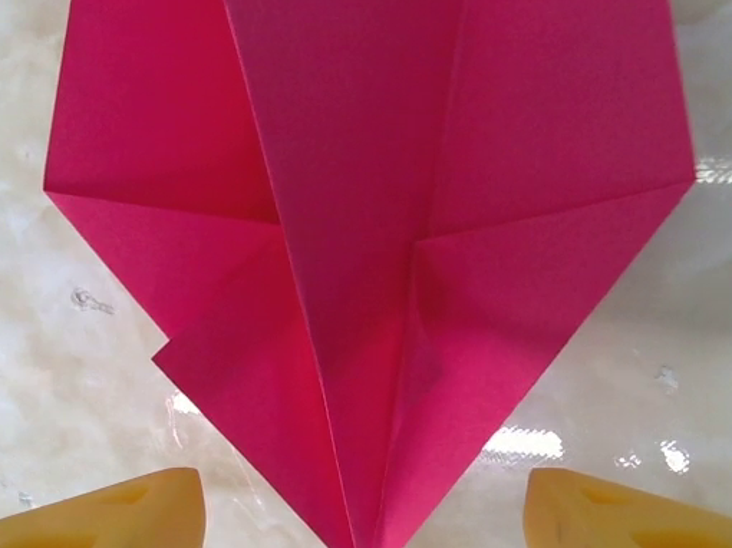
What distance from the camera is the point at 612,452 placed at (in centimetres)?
13.4

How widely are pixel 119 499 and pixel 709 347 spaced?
0.121 meters

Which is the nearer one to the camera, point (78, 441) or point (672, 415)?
point (672, 415)

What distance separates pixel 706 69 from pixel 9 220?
7.03 inches

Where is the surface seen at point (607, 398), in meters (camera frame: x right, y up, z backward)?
(0.057, -0.029, -0.132)

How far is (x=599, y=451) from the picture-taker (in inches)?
5.32

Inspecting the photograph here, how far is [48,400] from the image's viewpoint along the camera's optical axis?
171 millimetres

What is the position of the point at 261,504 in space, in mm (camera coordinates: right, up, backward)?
(-30, -67, -161)

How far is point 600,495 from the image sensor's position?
7.8cm

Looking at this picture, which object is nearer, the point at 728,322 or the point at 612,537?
the point at 612,537

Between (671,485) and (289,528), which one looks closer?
(671,485)

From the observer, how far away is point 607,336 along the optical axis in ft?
0.423

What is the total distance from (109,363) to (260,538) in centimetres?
6.8

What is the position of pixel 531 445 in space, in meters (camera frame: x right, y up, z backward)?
(0.041, -0.042, -0.139)

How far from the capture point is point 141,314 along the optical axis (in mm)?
157

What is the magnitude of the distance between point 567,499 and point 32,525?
0.070m

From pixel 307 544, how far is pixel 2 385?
10.8 centimetres

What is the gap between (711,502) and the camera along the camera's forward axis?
5.18 inches

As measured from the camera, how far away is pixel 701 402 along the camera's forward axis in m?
0.127

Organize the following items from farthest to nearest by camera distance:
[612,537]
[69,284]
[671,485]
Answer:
[69,284], [671,485], [612,537]

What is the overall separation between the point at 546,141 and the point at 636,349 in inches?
2.68

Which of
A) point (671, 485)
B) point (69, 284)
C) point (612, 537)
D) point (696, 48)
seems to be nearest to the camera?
point (612, 537)

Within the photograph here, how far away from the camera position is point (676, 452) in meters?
0.131
